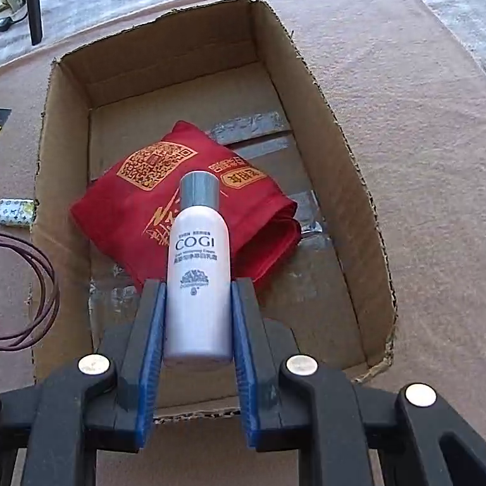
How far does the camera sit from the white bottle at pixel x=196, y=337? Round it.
The depth is 0.10 m.
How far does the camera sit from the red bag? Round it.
The depth is 0.22 m.
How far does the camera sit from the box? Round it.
The depth is 0.31 m.
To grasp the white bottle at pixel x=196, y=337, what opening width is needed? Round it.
About 0.02 m.
